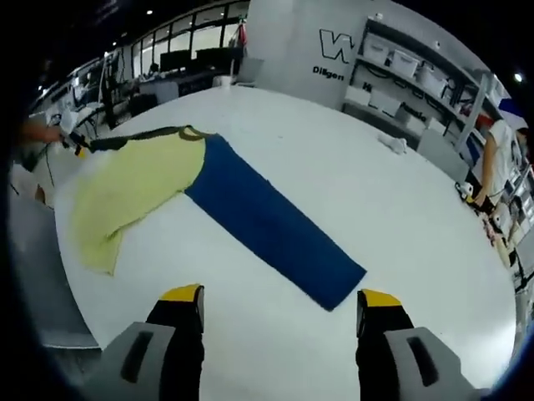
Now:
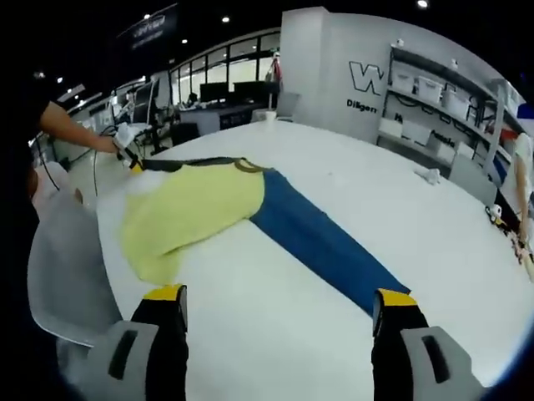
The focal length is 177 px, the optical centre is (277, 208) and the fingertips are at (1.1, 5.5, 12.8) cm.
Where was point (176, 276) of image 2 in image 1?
[116, 260]
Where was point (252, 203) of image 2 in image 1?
[190, 173]
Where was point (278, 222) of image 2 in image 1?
[215, 193]
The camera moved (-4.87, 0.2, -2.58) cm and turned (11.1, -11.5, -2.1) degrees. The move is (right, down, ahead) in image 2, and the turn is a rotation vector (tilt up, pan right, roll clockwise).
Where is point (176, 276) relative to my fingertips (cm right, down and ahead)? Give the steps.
Same point in image 1: (116, 260)
Lens distortion: too large to triangulate
Estimated depth: about 22.8 cm
Right of the camera: about -15.7 cm
Down from the camera: about 10.5 cm
From the fingertips = (right, down, depth) - fingertips = (-15.7, 10.5, 22.8) - (1.1, 5.5, 12.8) = (-16.8, 5.0, 10.0) cm
Between the fingers? no
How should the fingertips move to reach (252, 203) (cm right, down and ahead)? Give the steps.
Same point in image 1: (190, 173)
Lens distortion: too large to triangulate
Estimated depth: about 37.4 cm
Right of the camera: about -5.2 cm
Down from the camera: about -1.2 cm
From the fingertips = (right, down, depth) - fingertips = (-5.2, -1.2, 37.4) - (1.1, 5.5, 12.8) = (-6.3, -6.7, 24.6) cm
Between the fingers? no
